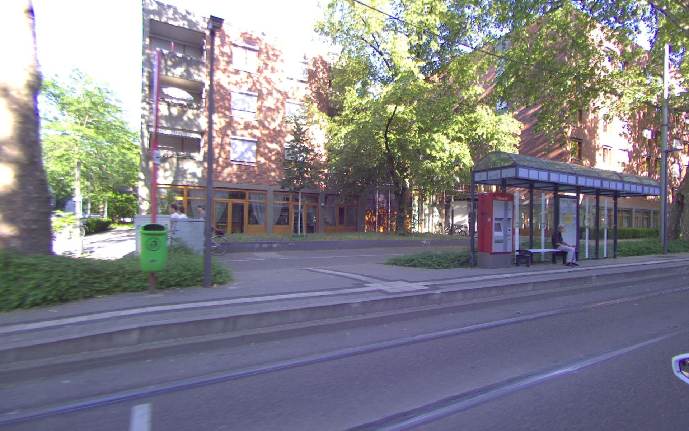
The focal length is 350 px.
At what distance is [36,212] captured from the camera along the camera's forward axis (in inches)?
216

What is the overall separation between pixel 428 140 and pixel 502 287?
469 inches

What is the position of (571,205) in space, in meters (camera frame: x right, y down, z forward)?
(7.64, -0.40, 12.03)

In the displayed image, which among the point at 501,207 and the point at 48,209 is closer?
the point at 48,209

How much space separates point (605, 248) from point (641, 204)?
3301cm

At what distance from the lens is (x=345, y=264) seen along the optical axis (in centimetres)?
996

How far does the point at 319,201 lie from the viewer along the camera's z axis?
26.4 metres

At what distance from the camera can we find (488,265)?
9202mm

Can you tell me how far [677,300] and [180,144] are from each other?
981 inches

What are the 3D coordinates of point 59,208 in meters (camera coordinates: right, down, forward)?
(-9.86, -0.33, 12.13)

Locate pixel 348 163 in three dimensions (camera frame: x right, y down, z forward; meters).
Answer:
(0.13, -3.58, 24.24)

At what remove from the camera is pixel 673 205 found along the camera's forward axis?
59.9 ft

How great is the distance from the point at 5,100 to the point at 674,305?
11.7 meters

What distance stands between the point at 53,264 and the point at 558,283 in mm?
9328

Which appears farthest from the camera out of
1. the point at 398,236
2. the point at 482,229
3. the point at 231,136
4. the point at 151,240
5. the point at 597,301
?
the point at 231,136

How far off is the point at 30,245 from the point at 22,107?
2.05 metres

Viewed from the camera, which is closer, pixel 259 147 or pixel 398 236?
pixel 398 236

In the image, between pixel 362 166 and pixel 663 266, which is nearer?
pixel 663 266

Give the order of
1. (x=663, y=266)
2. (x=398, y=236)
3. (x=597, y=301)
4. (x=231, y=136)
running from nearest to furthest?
(x=597, y=301), (x=663, y=266), (x=398, y=236), (x=231, y=136)

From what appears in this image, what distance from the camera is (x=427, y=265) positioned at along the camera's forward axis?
9252 mm

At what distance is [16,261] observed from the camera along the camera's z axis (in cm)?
507

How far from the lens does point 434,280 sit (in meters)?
6.82

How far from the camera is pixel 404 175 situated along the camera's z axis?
23139mm
